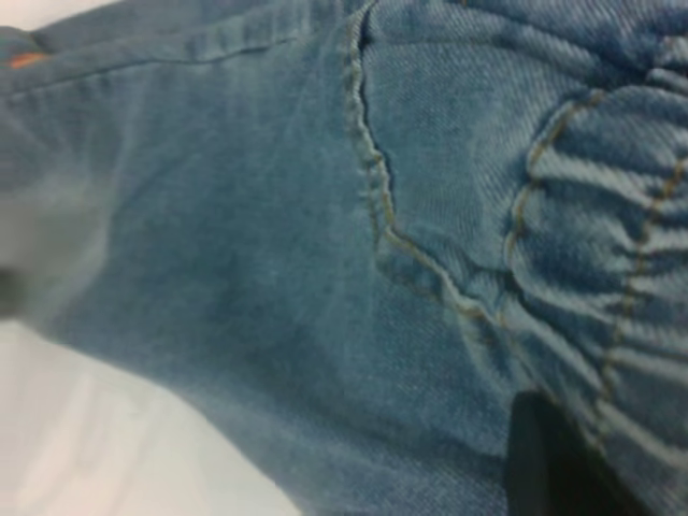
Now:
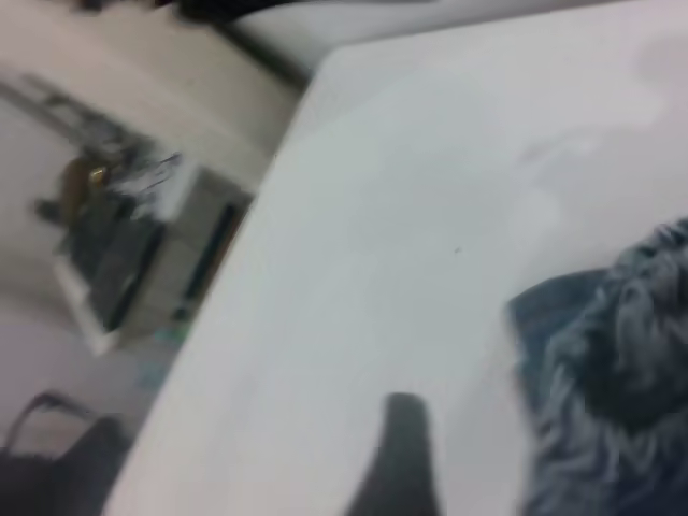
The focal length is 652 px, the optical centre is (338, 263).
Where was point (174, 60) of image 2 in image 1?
out of view
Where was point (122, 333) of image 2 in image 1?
out of view
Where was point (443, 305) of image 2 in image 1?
out of view
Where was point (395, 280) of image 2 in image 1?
out of view
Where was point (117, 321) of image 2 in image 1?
out of view
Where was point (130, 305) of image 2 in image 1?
out of view
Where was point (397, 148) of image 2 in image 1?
out of view
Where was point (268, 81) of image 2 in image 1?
out of view
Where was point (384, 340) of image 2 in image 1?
out of view
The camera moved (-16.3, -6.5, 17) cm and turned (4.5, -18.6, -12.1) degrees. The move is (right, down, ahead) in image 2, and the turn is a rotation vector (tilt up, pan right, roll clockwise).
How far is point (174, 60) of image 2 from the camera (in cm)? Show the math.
In image 1: out of view, so can't triangulate
Depth ≈ 66.5 cm
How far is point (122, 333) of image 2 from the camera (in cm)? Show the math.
In image 1: out of view, so can't triangulate
Depth ≈ 189.6 cm
